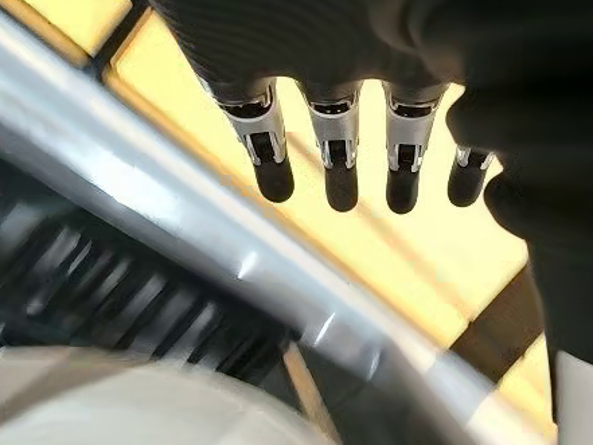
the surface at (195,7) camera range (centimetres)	8.1
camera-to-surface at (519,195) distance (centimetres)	6.2
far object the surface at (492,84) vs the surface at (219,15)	surface at (219,15)
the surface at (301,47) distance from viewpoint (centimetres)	8.2
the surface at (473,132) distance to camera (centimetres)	6.4
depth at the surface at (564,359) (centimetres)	6.5
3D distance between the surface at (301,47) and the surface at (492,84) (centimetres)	3.7
